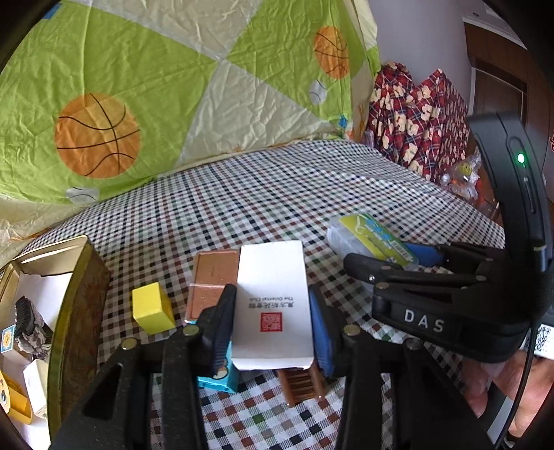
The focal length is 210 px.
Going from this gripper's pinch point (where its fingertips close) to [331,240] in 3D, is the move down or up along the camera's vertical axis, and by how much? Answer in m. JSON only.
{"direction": "up", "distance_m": 0.031}

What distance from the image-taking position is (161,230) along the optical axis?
0.245 metres

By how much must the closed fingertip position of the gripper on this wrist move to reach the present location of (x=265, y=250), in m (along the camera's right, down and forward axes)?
(-0.003, -0.026, 0.004)

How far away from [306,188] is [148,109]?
0.295 meters

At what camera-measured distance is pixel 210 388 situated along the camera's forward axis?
111 millimetres

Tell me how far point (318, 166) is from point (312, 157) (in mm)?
41

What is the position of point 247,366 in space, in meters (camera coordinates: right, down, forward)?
(-0.012, 0.066, 0.092)

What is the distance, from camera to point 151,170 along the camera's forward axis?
0.328m

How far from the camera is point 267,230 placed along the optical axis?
239 mm

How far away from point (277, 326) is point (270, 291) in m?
0.021

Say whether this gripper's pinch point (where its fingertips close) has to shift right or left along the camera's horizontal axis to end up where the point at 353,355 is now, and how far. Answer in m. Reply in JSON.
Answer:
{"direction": "right", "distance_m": 0.030}

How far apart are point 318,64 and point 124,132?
451mm

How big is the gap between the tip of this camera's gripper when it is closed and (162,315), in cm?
8.1

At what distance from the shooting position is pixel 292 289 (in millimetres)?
112

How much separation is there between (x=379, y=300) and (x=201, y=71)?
0.405 metres

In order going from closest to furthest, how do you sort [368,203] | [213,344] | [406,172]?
[213,344] < [368,203] < [406,172]

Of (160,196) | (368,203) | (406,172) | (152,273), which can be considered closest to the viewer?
(152,273)

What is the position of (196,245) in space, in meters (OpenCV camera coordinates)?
(-0.082, 0.010, 0.222)

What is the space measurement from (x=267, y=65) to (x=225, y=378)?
48.3cm

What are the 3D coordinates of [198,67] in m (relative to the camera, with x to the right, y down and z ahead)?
(-0.125, -0.293, 0.262)

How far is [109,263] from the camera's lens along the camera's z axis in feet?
0.647

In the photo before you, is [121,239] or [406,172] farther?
[406,172]

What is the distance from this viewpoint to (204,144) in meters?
0.362

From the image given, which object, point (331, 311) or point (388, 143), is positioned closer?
point (331, 311)

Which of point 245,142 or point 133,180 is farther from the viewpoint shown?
point 245,142

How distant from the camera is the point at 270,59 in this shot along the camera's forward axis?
12.61 inches

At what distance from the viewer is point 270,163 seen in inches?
15.22
